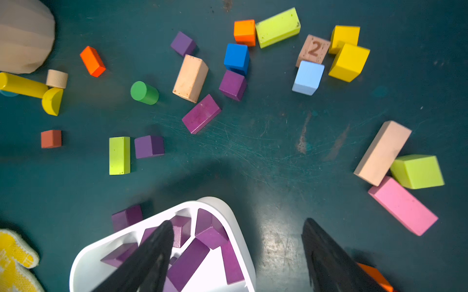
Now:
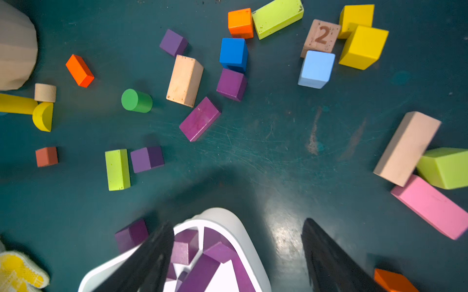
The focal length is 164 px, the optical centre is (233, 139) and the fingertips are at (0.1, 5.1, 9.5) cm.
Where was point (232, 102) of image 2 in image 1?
[232, 101]
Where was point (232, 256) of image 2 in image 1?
[221, 242]
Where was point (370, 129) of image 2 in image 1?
[352, 134]
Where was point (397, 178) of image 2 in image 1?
[373, 179]
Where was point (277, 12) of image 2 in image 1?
[277, 26]
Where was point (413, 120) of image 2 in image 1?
[388, 127]
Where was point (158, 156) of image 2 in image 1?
[160, 145]
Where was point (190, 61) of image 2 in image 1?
[198, 61]
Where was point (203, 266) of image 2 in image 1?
[193, 251]
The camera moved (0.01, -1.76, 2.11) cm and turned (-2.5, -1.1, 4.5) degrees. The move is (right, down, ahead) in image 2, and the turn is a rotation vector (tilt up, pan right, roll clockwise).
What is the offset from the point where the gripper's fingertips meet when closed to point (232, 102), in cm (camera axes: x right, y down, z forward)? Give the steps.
In image 1: (232, 101)
Lens distortion: small
With the camera's turn undone = (232, 101) rotated by (2.5, 1.1, -4.5) degrees = (232, 93)
Parallax in y = 93 - 102 = -9 px, too small to triangulate
Estimated depth ≈ 23.5 cm
Right of the camera ≈ -0.2 cm
Down from the camera ≈ -4.9 cm
Offset = (right, down, depth) - fingertips = (-0.2, -4.9, 23.5) - (0.1, 5.1, 9.5) = (-0.3, -10.0, 14.0) cm
Would the fingertips close on that exact spot? no
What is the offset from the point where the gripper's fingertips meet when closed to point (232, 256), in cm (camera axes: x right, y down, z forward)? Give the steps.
In image 1: (221, 242)
Lens distortion: small
With the camera's turn undone = (221, 242) rotated by (2.5, 1.1, -4.5) degrees = (232, 233)
Parallax in y = 233 - 256 = -23 px
Pixels from centre = 233 - 139 = 94 px
Depth = (focal length · move down - pixels from centre · move ahead) / parallax = (164 · (-1.76) - 94 · 2.11) / (-23) = (-288.64 - 198.34) / (-23) = -486.98 / (-23) = 21.2 cm
Right of the camera ≈ -0.2 cm
Down from the camera ≈ 14.2 cm
Offset = (right, down, depth) - fingertips = (-0.2, 14.2, 21.2) - (0.1, 5.1, 9.5) = (-0.3, 9.1, 11.7) cm
Would the fingertips close on that exact spot? no
